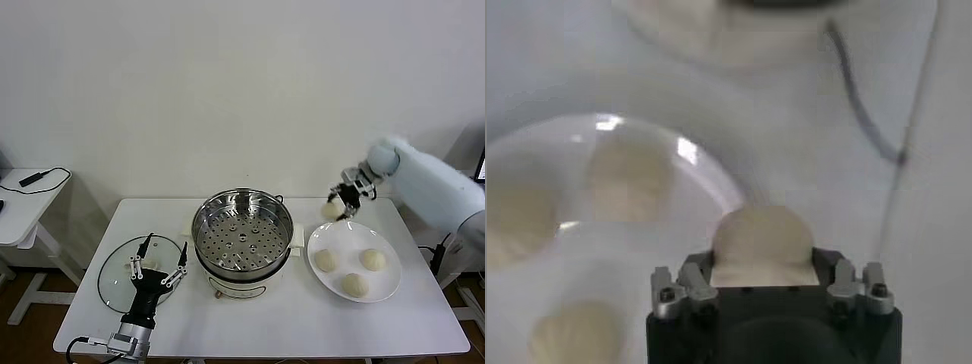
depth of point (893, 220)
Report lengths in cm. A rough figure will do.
That's 42 cm.

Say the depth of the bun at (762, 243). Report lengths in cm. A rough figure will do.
Around 23 cm.

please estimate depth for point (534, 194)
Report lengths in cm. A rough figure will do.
Close to 33 cm.

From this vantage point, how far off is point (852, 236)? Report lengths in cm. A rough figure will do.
About 41 cm from the camera.

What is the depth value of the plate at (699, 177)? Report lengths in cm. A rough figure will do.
It's roughly 36 cm from the lens.

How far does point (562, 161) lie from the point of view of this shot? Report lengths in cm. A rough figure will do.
Point (562, 161) sits about 34 cm away.

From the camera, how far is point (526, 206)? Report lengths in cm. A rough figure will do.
About 31 cm from the camera.

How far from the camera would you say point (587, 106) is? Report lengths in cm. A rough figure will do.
Close to 36 cm.

